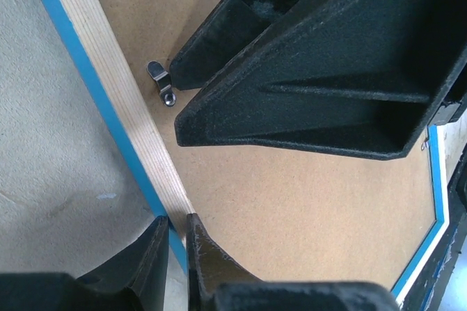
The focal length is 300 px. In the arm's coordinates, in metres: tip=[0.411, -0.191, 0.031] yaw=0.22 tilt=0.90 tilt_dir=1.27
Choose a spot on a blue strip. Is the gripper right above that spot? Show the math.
Blue strip: pixel (145, 184)
Where the gripper would land: (163, 213)
Offset right in the image ~ -0.013 m
Offset up in the image ~ 0.018 m
Image right, in the arm's axes = (cos(yaw), sin(yaw)) = (cos(0.22), sin(0.22)) = (0.976, 0.218)
Image up, in the arm's axes = (-sin(yaw), cos(yaw)) = (-0.218, 0.976)
Move = offset right * image right + offset up * image up = -0.013 * (0.976, 0.218) + 0.018 * (-0.218, 0.976) = (-0.017, 0.015) m
New position = tip + move = (0.411, -0.191) + (-0.017, 0.015) = (0.394, -0.176) m
Length of the move = sqrt((-0.017)**2 + 0.015**2) = 0.023 m
Lined up (within 0.02 m)? 0.023 >= 0.02, so no
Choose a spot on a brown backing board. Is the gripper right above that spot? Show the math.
Brown backing board: pixel (315, 217)
Where the gripper would land: (163, 213)
Offset right in the image ~ 0.133 m
Offset up in the image ~ -0.019 m
Image right, in the arm's axes = (cos(yaw), sin(yaw)) = (cos(0.22), sin(0.22)) = (0.976, 0.218)
Image up, in the arm's axes = (-sin(yaw), cos(yaw)) = (-0.218, 0.976)
Move = offset right * image right + offset up * image up = 0.133 * (0.976, 0.218) + (-0.019) * (-0.218, 0.976) = (0.134, 0.010) m
New position = tip + move = (0.411, -0.191) + (0.134, 0.010) = (0.545, -0.181) m
Length of the move = sqrt(0.134**2 + 0.010**2) = 0.134 m
Lined up (within 0.02 m)? 0.134 >= 0.02, so no
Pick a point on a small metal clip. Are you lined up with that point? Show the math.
Small metal clip: pixel (159, 74)
Where the gripper would land: (163, 213)
Offset right in the image ~ -0.007 m
Offset up in the image ~ 0.071 m
Image right, in the arm's axes = (cos(yaw), sin(yaw)) = (cos(0.22), sin(0.22)) = (0.976, 0.218)
Image up, in the arm's axes = (-sin(yaw), cos(yaw)) = (-0.218, 0.976)
Move = offset right * image right + offset up * image up = -0.007 * (0.976, 0.218) + 0.071 * (-0.218, 0.976) = (-0.022, 0.068) m
New position = tip + move = (0.411, -0.191) + (-0.022, 0.068) = (0.389, -0.123) m
Length of the move = sqrt((-0.022)**2 + 0.068**2) = 0.071 m
Lined up (within 0.02 m)? 0.071 >= 0.02, so no
